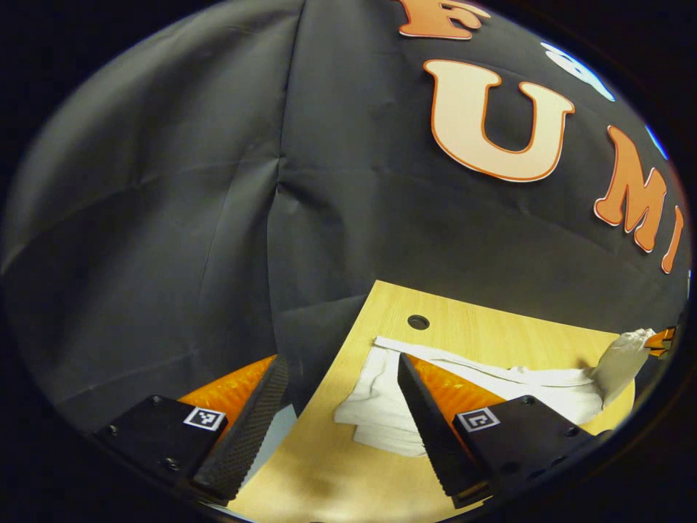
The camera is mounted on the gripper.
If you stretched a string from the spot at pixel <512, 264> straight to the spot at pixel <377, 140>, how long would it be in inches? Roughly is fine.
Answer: Roughly 13 inches in a straight line.
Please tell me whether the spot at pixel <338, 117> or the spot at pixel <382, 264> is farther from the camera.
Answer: That's the spot at pixel <382, 264>.
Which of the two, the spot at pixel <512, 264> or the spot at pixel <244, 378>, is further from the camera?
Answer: The spot at pixel <512, 264>, by depth.
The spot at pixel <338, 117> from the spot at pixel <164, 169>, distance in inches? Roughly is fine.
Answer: Looks like 12 inches.
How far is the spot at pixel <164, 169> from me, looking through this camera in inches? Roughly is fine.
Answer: 11 inches.
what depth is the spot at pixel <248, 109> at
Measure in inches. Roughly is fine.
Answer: It's about 11 inches away.
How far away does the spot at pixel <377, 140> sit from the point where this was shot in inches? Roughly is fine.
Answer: The spot at pixel <377, 140> sits about 12 inches away.
